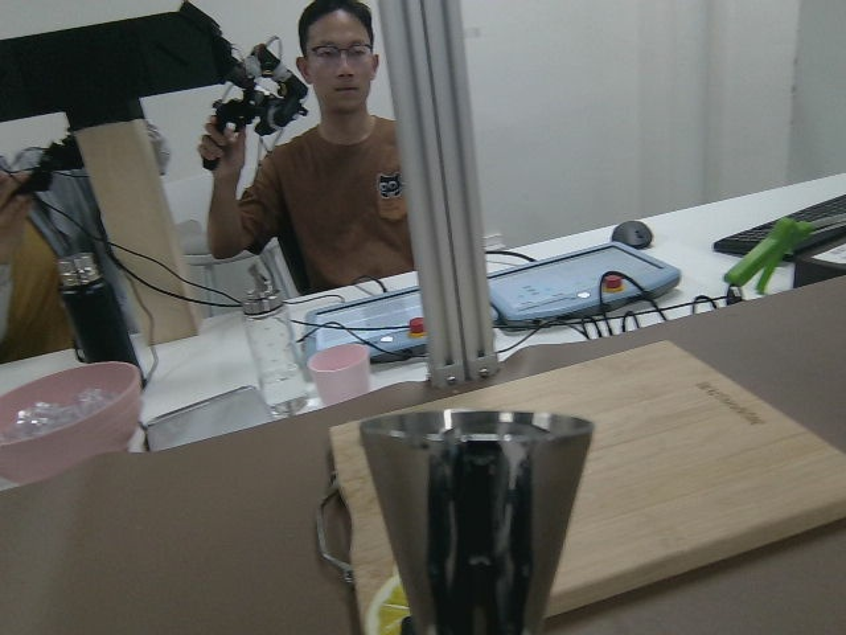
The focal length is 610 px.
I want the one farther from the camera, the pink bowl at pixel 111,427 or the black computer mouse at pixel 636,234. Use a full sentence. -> Ranking the pink bowl at pixel 111,427 and the black computer mouse at pixel 636,234 by depth, the farther comes out as the black computer mouse.
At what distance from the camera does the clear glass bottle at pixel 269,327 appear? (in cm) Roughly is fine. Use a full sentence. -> The distance between the camera and the clear glass bottle at pixel 269,327 comes out to 78 centimeters.
